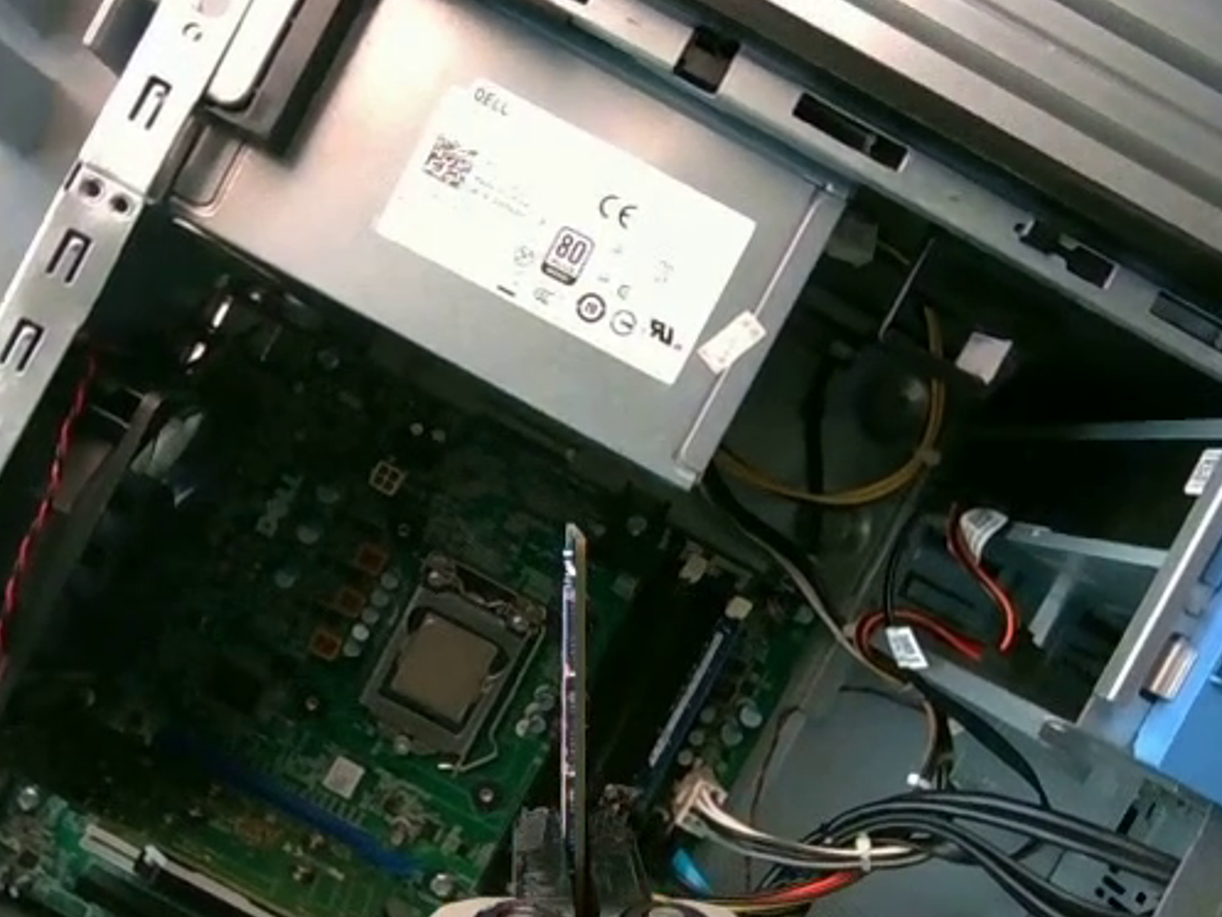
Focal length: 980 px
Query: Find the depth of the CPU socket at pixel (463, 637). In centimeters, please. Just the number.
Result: 36.4
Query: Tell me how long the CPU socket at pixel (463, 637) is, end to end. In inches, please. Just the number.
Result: 2.6
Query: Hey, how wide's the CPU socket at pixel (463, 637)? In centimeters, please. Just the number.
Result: 4.7
